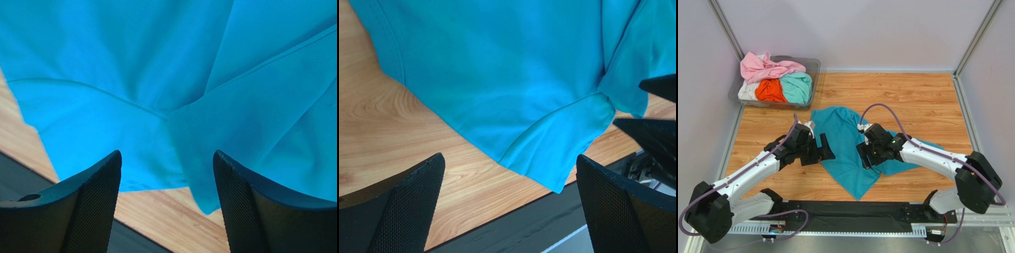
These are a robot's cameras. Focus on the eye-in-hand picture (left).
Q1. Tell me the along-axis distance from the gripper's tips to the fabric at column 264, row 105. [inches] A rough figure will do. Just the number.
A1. 1

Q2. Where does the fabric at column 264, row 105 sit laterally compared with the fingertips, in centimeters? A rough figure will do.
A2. 7 to the right

